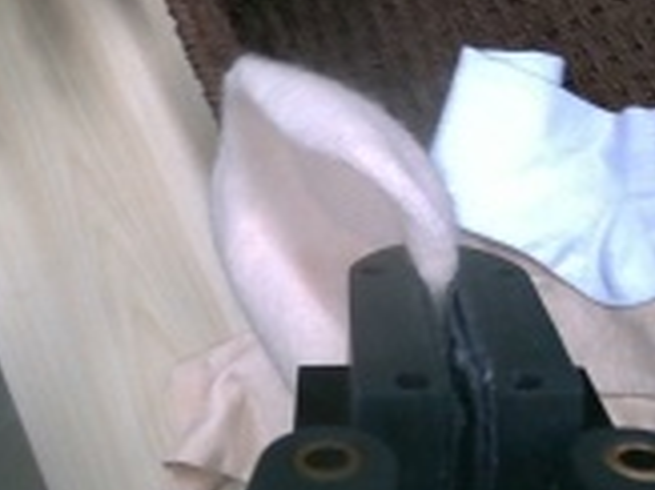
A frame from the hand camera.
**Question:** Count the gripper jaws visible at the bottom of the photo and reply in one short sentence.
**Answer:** There are two gripper jaws.

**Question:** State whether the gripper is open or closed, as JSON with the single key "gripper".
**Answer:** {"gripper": "closed"}

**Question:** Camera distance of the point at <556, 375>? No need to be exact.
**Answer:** 8 cm

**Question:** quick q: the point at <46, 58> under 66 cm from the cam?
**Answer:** yep

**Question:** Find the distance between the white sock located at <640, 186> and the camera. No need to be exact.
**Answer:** 37 cm

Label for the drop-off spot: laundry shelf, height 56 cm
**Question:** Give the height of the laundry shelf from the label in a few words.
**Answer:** 56 cm

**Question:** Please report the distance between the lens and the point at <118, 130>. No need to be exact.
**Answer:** 43 cm

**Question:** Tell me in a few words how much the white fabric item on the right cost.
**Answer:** Can't tell from the photo.

